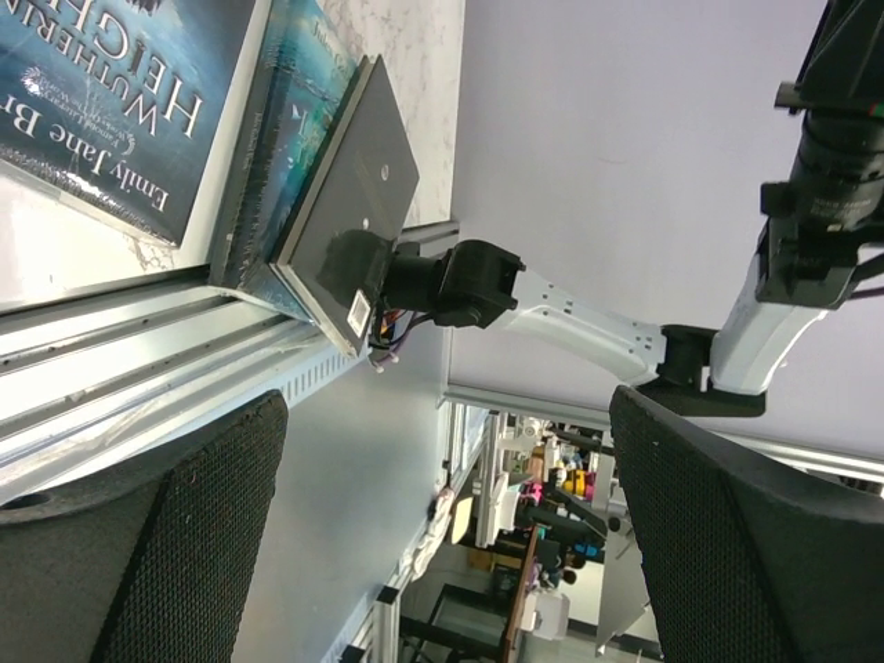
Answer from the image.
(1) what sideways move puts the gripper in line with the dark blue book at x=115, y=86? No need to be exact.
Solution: Left by 15 cm
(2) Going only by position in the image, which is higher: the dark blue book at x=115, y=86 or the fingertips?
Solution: The dark blue book at x=115, y=86
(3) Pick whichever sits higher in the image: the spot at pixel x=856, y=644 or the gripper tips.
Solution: The gripper tips
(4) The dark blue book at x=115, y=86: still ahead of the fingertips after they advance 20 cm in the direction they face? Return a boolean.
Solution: False
